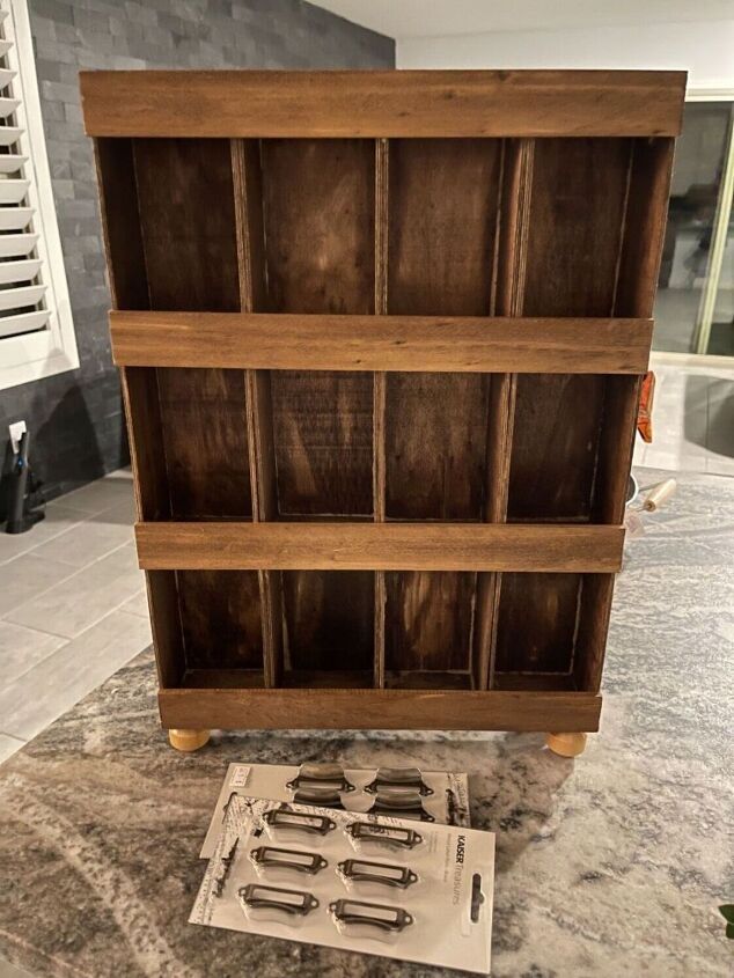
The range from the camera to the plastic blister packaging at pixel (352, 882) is 26 in.
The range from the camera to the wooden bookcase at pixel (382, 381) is 29 in.
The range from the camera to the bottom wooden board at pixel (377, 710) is 31 in.
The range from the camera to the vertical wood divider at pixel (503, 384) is 28 in.
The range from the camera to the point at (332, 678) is 32 in.
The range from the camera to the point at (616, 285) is 29 in.
